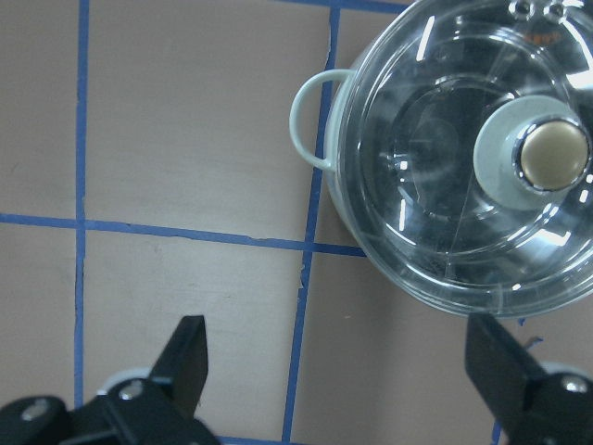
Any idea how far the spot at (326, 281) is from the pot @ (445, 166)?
About 17.0 cm.

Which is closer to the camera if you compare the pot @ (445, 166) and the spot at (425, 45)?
That would be the spot at (425, 45).

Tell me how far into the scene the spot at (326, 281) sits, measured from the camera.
Looks like 46.1 cm.

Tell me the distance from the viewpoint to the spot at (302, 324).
Somewhere near 47.0 cm.

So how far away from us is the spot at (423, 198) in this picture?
I'd estimate 39.1 cm.

